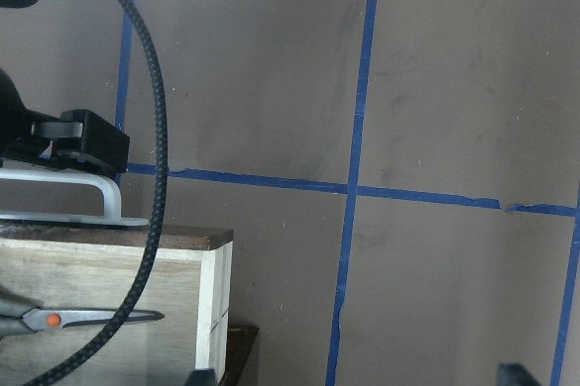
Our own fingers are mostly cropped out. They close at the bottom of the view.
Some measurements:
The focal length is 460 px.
[request] Are my fingertips within 10 cm of the scissors @ (23, 317)?
[reply] no
